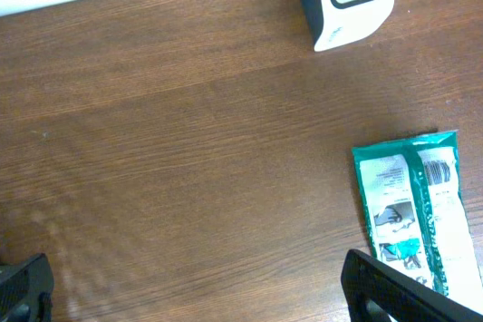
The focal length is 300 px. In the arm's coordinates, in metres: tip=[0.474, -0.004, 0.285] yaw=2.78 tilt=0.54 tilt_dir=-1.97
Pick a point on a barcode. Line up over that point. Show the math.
Barcode: at (437, 169)
Spot straight below the gripper: (193, 207)
Gap right in the picture ≈ 0.319 m
Gap up in the picture ≈ 0.052 m
Picture right, in the arm's axes = (cos(yaw), sin(yaw)) = (cos(2.78), sin(2.78)) = (-0.935, 0.354)
Picture up, in the arm's axes = (-sin(yaw), cos(yaw)) = (-0.354, -0.935)
Move = gap right × picture right + gap up × picture up = 0.319 × (-0.935, 0.354) + 0.052 × (-0.354, -0.935) = (-0.317, 0.064) m
Target = tip + move = (0.474, -0.004) + (-0.317, 0.064) = (0.157, 0.060) m
Distance to move = √((-0.317)² + 0.064²) = 0.323 m
Lined up already (within 0.02 m)? 0.323 ≥ 0.02, so no
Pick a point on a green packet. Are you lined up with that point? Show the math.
Green packet: at (407, 168)
Spot straight below the gripper: (193, 207)
Gap right in the picture ≈ 0.279 m
Gap up in the picture ≈ 0.053 m
Picture right, in the arm's axes = (cos(yaw), sin(yaw)) = (cos(2.78), sin(2.78)) = (-0.935, 0.354)
Picture up, in the arm's axes = (-sin(yaw), cos(yaw)) = (-0.354, -0.935)
Move = gap right × picture right + gap up × picture up = 0.279 × (-0.935, 0.354) + 0.053 × (-0.354, -0.935) = (-0.280, 0.049) m
Target = tip + move = (0.474, -0.004) + (-0.280, 0.049) = (0.194, 0.045) m
Distance to move = √((-0.280)² + 0.049²) = 0.284 m
Lined up (within 0.02 m)? 0.284 ≥ 0.02, so no
